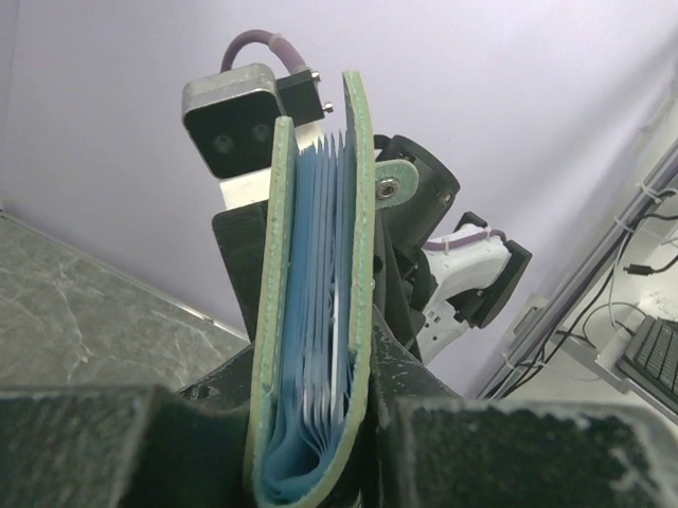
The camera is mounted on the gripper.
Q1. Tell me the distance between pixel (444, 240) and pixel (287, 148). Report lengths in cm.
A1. 37

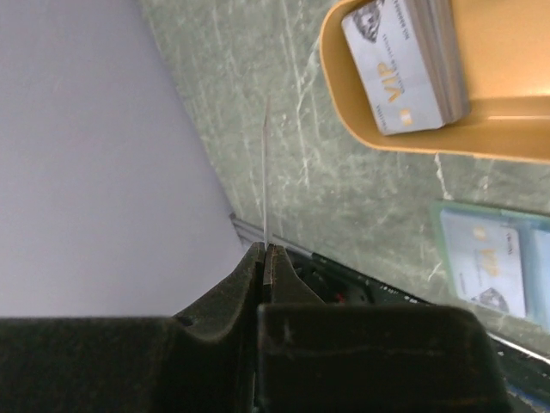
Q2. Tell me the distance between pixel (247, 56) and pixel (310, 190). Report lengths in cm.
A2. 18

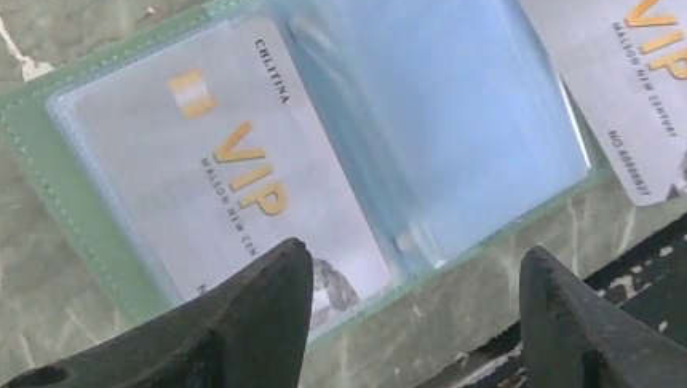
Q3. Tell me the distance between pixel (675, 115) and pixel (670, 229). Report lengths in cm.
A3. 8

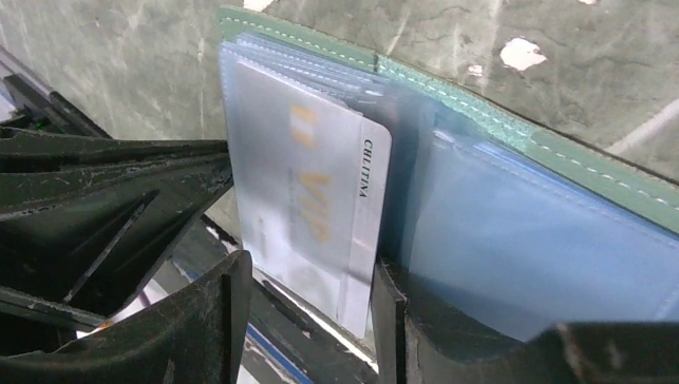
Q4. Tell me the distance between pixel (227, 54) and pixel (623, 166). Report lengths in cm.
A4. 10

